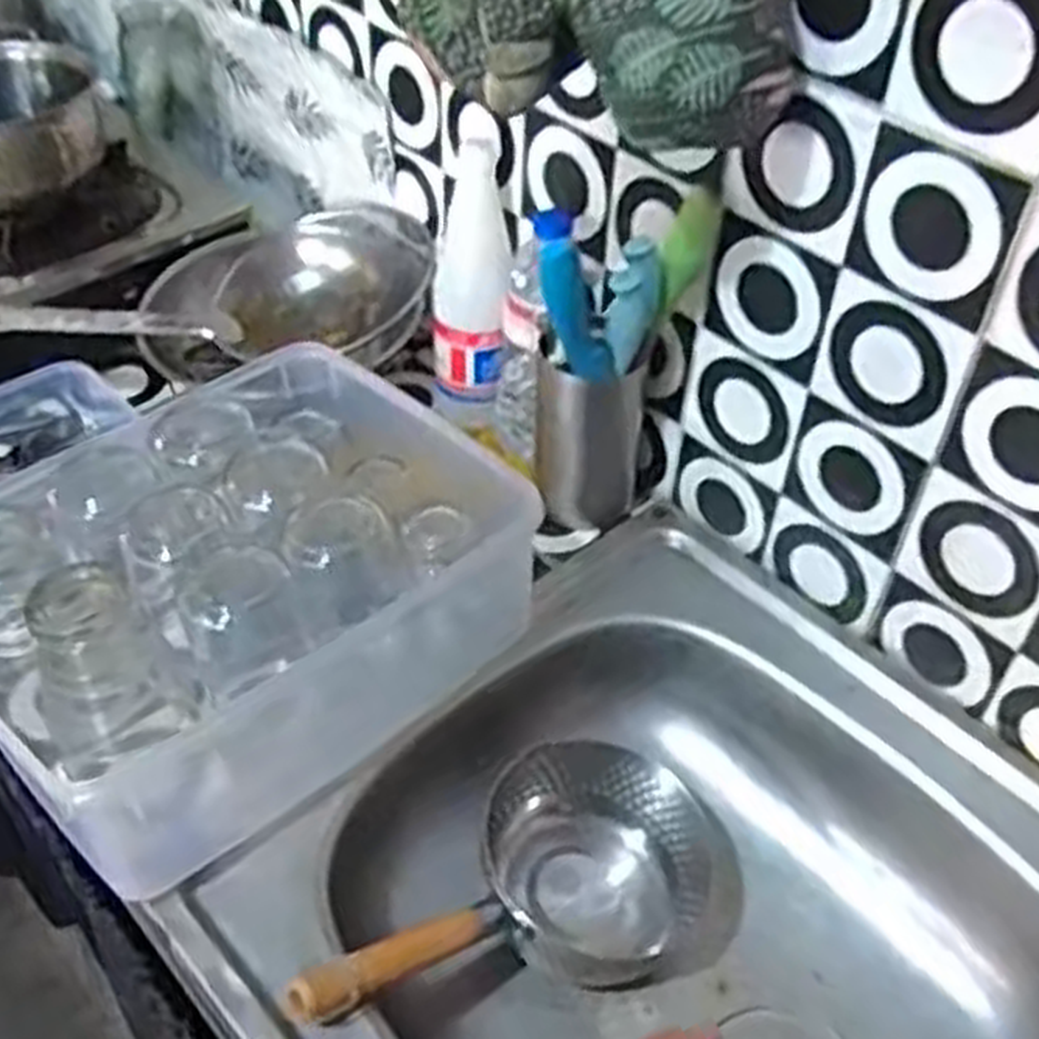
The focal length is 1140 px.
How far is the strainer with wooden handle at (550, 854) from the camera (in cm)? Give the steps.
Edges: (286, 988), (733, 935)
Actual size ≈ 30.1 cm
Apparent size = √((733 - 286)² + (988 - 935)²) = 450 px
Distance from the camera = focal length × actual size / apparent size = 1140 × 30.1 / 450 = 76.3 cm
